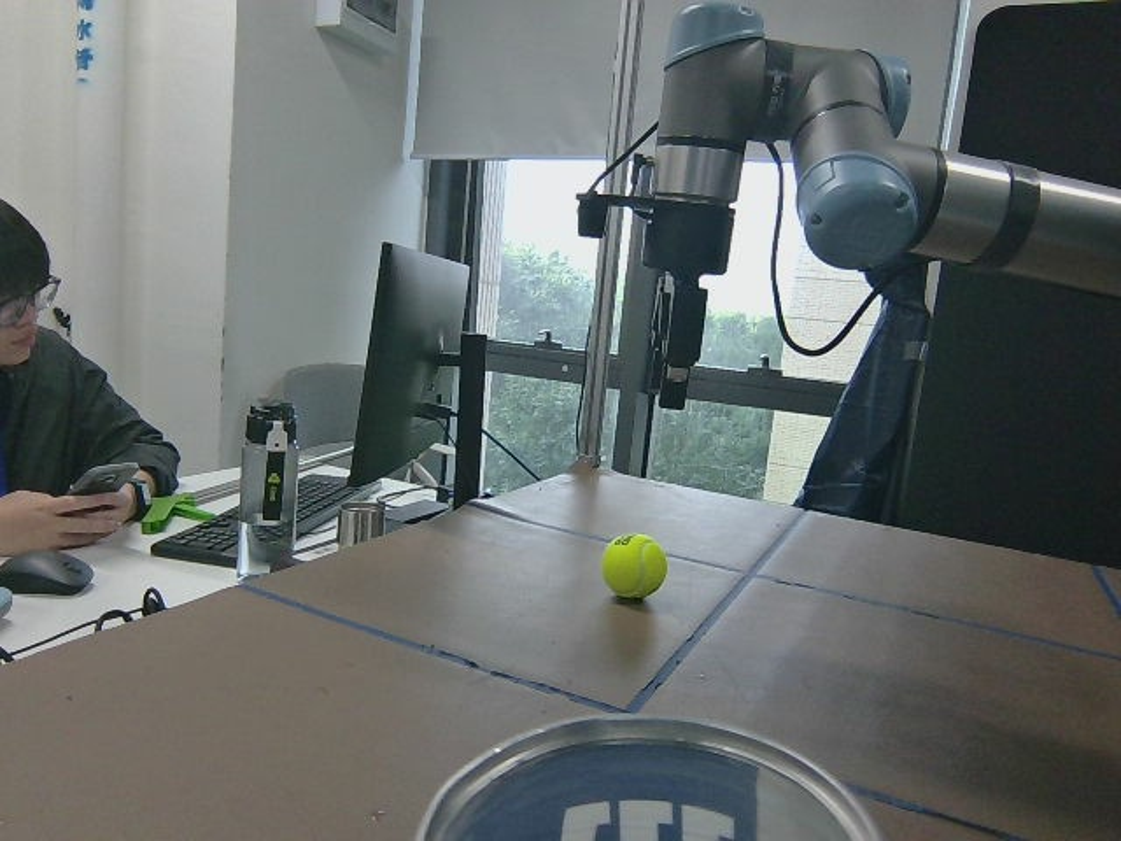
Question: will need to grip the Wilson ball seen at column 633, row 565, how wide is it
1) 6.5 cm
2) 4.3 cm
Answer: 1) 6.5 cm

